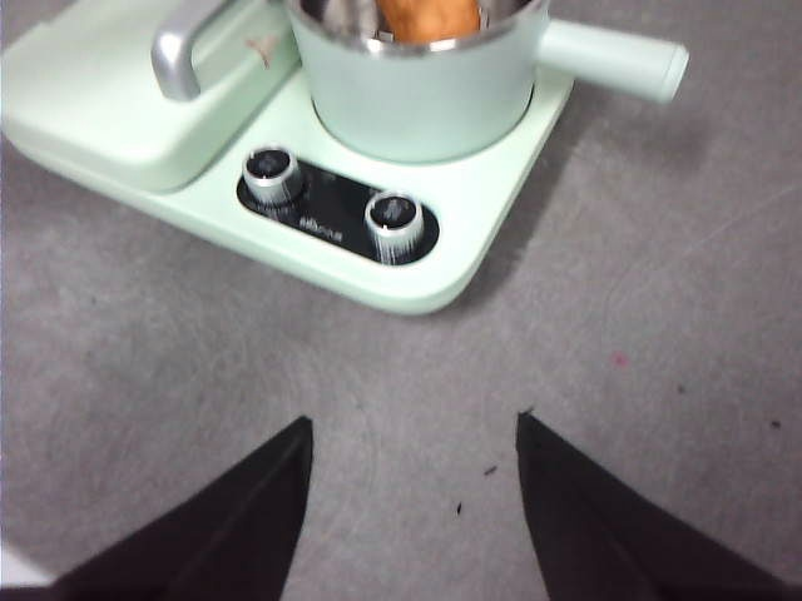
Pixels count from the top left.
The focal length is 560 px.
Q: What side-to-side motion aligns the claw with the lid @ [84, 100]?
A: Left 20.7 cm
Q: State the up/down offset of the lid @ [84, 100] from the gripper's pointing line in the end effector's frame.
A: Up 5.9 cm
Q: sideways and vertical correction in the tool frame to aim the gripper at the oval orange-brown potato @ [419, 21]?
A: Right 0.5 cm and up 10.4 cm
